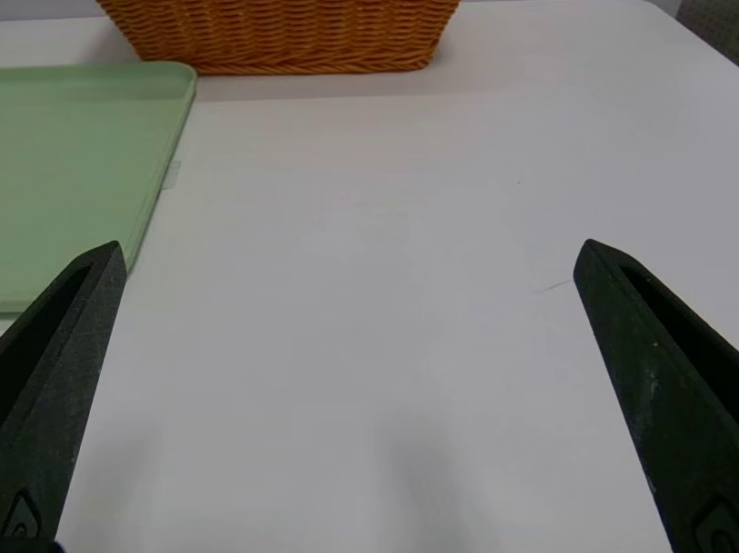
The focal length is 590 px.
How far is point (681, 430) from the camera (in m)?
0.079
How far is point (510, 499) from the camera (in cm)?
19.3
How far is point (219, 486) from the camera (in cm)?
20.2
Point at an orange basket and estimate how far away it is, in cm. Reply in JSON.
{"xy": [238, 14], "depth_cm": 41.1}
